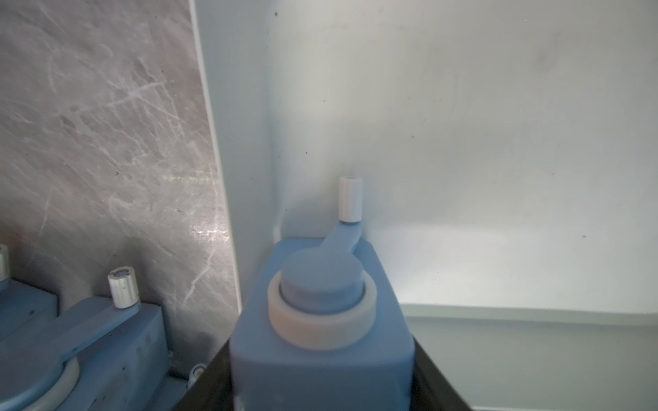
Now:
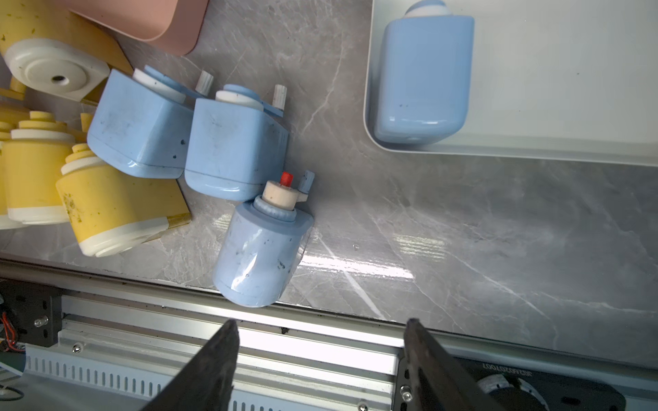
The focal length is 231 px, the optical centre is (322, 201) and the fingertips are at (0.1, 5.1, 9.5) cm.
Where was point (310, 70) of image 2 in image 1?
[171, 223]
